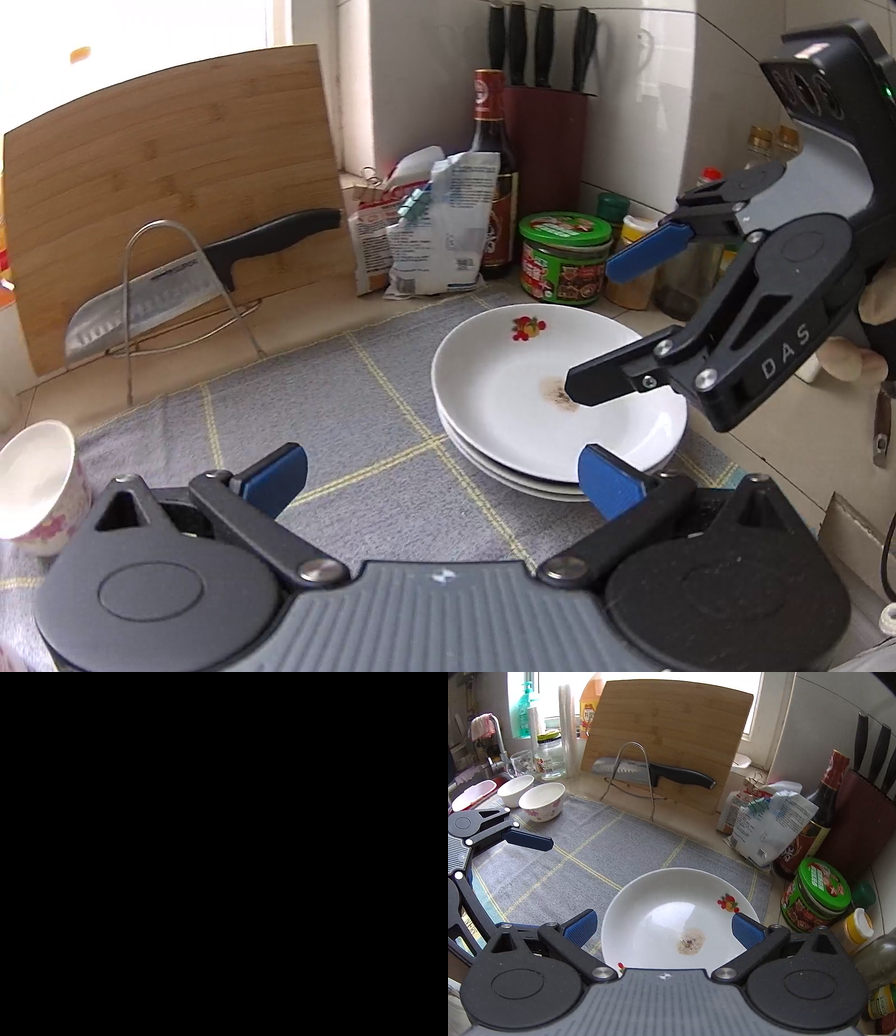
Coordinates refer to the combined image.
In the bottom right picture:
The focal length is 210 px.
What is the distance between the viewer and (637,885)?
0.263m

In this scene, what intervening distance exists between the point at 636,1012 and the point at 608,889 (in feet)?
0.919

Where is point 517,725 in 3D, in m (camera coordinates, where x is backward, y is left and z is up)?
(-0.657, 0.716, 0.668)

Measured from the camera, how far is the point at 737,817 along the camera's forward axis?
35.5cm

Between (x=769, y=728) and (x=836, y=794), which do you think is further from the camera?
(x=769, y=728)

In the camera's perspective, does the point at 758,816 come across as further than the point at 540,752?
No

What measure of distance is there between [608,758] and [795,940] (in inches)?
18.52

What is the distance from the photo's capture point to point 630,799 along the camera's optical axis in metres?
0.481

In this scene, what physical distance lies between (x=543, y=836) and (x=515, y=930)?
0.512ft

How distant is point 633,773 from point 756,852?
0.286 metres

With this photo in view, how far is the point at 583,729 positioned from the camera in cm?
50.5

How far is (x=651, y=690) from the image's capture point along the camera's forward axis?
329mm

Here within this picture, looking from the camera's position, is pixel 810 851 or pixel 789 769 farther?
pixel 789 769

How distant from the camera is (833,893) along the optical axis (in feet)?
0.732

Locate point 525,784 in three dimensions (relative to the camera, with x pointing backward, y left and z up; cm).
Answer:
(-46.5, 39.4, 22.4)

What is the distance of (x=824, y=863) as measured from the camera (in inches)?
10.78

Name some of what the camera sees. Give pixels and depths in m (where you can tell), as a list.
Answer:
- green-lidded jar (817, 896): 0.220 m
- plain white bowl (515, 790)
- flowered bowl (541, 801)
- knife (655, 773): 0.373 m
- top plate (672, 912): 0.267 m
- sink (487, 774)

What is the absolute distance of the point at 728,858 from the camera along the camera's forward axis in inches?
14.44
